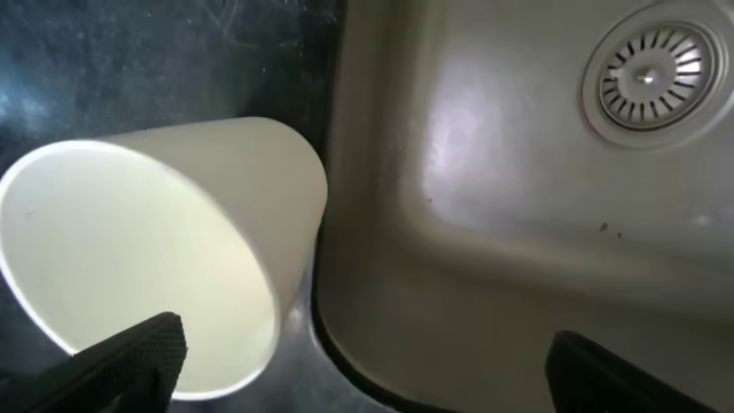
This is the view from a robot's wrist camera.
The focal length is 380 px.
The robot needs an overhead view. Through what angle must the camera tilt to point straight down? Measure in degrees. 24°
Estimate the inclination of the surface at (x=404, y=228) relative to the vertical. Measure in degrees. 59°
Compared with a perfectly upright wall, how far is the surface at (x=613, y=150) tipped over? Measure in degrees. 86°
